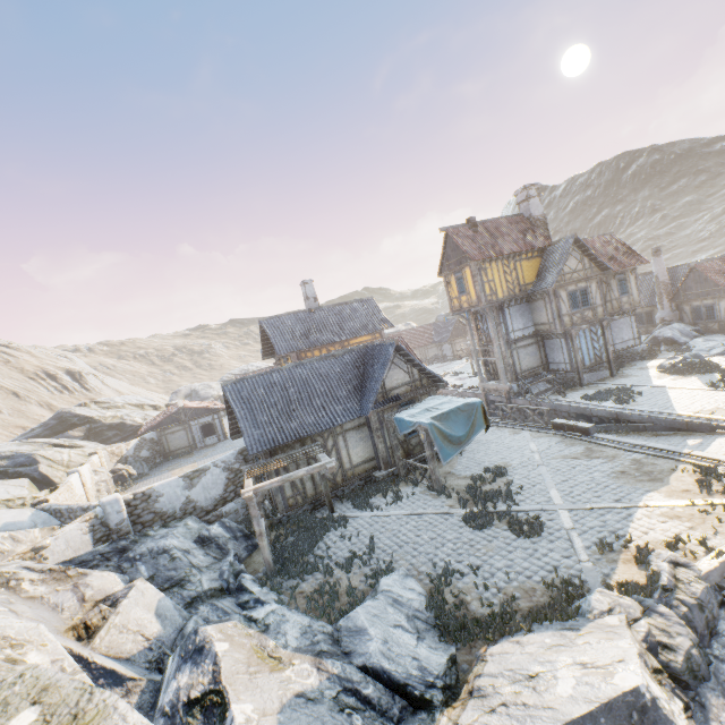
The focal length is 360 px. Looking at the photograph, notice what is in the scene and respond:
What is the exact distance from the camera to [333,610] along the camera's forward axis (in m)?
9.72

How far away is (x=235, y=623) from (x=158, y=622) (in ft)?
10.0

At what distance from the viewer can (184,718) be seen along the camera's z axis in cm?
563

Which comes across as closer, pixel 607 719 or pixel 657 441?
pixel 607 719

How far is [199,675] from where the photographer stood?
6.16 meters

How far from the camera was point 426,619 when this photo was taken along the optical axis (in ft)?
28.4

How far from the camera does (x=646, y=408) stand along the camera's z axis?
17.9m

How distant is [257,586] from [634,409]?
18774 millimetres

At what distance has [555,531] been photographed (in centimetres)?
1079

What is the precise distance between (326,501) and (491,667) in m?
9.28

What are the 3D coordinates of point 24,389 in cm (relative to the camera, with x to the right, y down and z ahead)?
(-5474, 431, 5869)

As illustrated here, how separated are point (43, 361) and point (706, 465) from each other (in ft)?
299

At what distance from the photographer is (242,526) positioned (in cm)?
1598

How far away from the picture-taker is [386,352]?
57.7 feet

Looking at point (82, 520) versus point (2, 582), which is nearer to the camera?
point (2, 582)

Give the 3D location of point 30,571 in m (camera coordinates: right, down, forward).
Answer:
(-8.91, 5.60, 9.71)

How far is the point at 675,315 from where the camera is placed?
1254 inches

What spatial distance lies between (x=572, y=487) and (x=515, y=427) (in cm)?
706

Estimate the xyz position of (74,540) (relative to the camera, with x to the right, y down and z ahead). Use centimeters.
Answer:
(-1032, 639, 1298)

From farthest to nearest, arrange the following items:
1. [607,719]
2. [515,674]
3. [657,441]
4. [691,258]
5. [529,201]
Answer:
[691,258]
[529,201]
[657,441]
[515,674]
[607,719]

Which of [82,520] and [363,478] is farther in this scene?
[363,478]

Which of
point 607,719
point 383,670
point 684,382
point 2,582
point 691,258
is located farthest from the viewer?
point 691,258

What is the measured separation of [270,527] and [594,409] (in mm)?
17757
